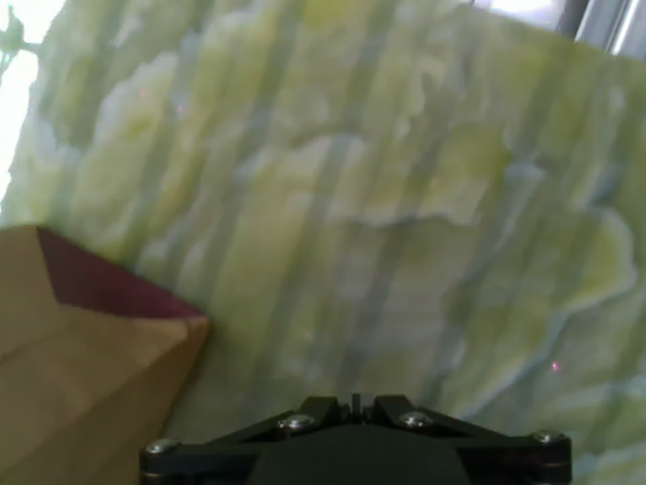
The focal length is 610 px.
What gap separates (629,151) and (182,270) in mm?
215

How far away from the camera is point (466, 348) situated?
0.284 meters

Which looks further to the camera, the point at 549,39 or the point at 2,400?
the point at 549,39

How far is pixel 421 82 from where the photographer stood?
273 mm

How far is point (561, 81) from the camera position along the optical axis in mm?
264

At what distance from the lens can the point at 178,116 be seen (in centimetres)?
29.3

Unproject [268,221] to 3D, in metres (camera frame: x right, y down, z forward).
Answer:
(-0.026, -0.010, 0.292)

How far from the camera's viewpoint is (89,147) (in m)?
0.302

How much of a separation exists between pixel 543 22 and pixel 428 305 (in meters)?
0.137

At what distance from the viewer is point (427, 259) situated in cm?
28.2

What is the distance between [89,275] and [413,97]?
0.169m

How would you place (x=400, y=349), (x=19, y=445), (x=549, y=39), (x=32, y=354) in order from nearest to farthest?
(x=19, y=445), (x=32, y=354), (x=549, y=39), (x=400, y=349)

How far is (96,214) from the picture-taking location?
30.5 cm

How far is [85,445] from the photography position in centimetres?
20.9

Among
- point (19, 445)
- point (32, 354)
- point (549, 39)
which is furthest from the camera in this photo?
point (549, 39)

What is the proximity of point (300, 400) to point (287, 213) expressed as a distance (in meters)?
0.092

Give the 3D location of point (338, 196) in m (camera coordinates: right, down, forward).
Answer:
(0.007, -0.022, 0.285)

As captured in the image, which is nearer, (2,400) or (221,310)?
(2,400)

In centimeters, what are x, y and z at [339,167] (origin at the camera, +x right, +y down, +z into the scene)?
(0.8, -3.5, 28.4)

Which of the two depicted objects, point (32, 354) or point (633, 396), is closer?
point (32, 354)

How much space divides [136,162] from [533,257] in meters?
0.193

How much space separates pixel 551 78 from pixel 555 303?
0.335 feet

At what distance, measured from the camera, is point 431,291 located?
0.931ft
